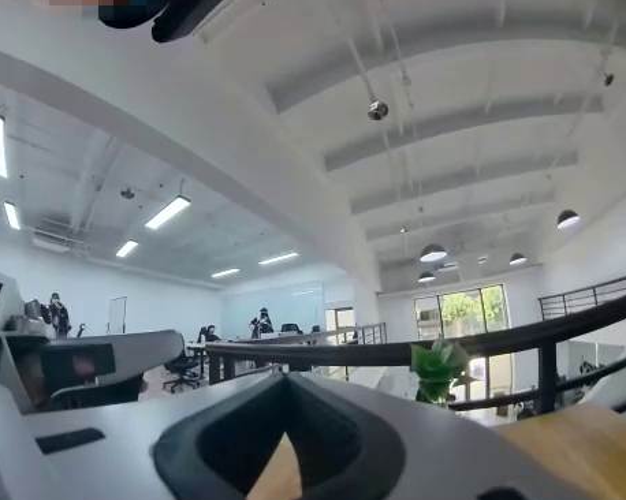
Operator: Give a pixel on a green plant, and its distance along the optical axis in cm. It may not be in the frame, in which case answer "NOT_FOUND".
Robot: (440, 369), 35 centimeters
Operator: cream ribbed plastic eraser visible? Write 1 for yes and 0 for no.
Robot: 0
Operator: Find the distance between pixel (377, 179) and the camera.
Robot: I'd say 400 centimeters.
